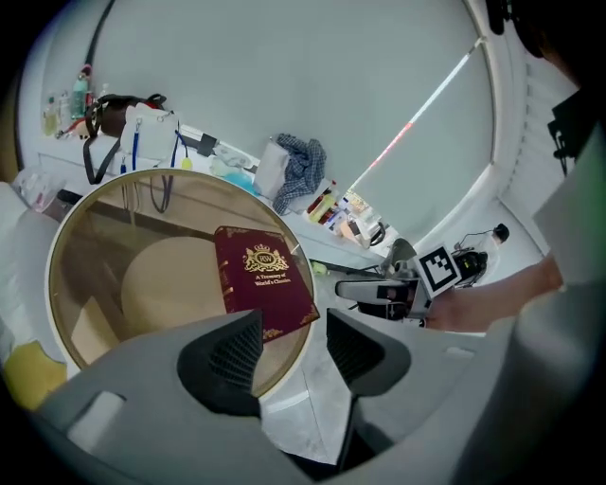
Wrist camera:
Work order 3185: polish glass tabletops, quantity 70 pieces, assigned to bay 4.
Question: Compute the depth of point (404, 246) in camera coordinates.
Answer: The camera is 1184 millimeters from point (404, 246).

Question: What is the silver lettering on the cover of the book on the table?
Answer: The lettering is gold, not silver, and it reads 'A Treasury of World's Classics'.

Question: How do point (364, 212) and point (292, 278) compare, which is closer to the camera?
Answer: Point (292, 278) is closer to the camera.

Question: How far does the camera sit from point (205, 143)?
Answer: Roughly 523 millimeters from the viewpoint.

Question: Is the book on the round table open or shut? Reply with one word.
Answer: Shut

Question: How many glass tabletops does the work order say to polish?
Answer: The work order says to polish 70 pieces.

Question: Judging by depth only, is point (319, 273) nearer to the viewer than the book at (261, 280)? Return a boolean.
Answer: false

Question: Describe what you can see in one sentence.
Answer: A dark red book with gold decoration lies on a round glass-topped table in front of the gripper's jaws, with a cluttered white ledge behind it and another gripper device with a black-and-white marker at the right.

